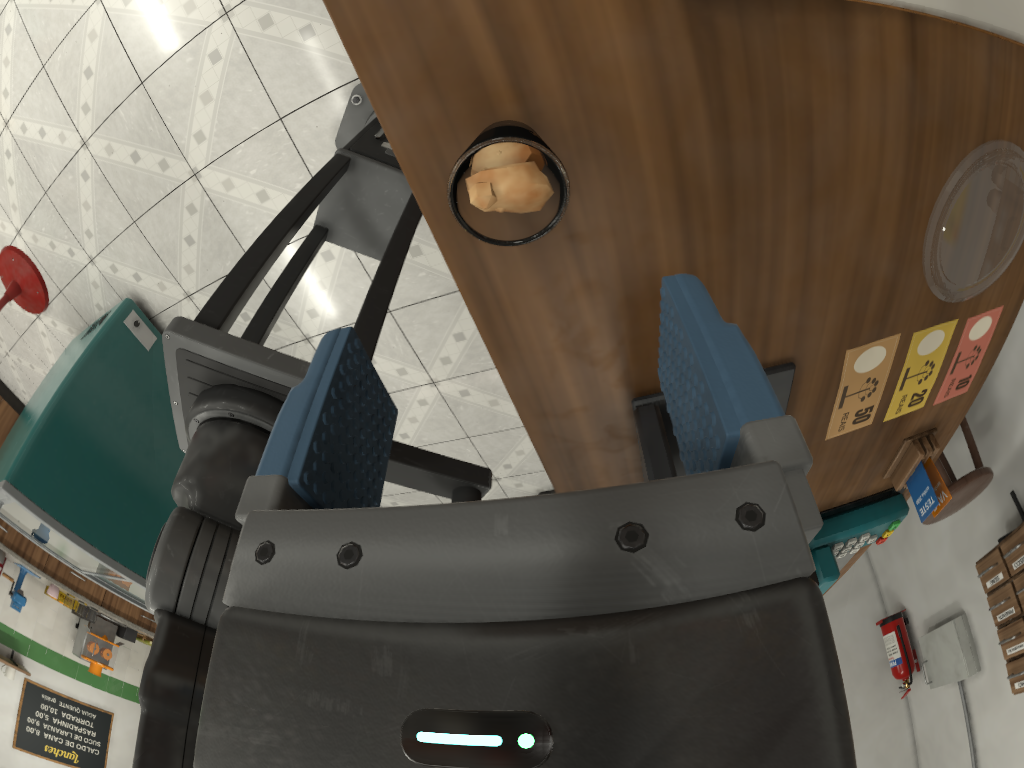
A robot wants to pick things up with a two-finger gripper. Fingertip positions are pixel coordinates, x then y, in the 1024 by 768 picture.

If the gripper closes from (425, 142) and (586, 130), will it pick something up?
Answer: Yes

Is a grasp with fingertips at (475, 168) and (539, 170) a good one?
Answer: No

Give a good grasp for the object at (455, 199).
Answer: [[430, 170], [585, 171]]

